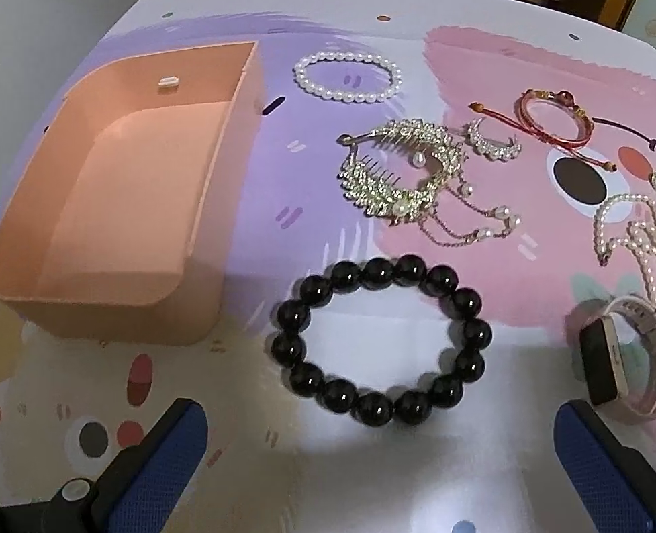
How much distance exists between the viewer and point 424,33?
0.320 m

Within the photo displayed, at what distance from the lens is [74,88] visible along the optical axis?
8.80 inches

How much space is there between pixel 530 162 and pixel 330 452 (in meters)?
0.211

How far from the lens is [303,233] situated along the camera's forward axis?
0.215 meters

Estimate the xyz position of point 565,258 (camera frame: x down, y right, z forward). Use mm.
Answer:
(-6, 131, 203)

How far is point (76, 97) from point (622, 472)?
32.7cm

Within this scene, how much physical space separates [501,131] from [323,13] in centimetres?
21.2

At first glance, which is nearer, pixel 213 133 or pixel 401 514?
pixel 401 514

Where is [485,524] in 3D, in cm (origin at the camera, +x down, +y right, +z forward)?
(10.9, 6.4, 14.1)

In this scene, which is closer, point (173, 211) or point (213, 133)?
point (173, 211)

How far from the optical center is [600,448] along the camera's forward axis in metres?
0.072

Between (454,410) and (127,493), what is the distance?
0.140 meters

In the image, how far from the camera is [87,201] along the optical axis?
23.3 centimetres

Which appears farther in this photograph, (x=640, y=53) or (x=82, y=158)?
(x=640, y=53)

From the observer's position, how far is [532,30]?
33.9 cm

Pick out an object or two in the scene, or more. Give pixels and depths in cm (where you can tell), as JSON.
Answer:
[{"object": "small crystal ear cuff", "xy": [492, 143], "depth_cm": 24.7}, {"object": "sparkling crystal hair comb", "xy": [405, 174], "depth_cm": 23.3}, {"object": "black bead bracelet", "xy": [381, 342]}, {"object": "red cord bracelet", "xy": [556, 120]}, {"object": "pink storage box", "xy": [109, 207], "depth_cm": 22.9}, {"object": "white pearl bracelet", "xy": [348, 79]}]

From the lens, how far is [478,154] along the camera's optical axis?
0.242m

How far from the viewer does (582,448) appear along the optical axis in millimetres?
80
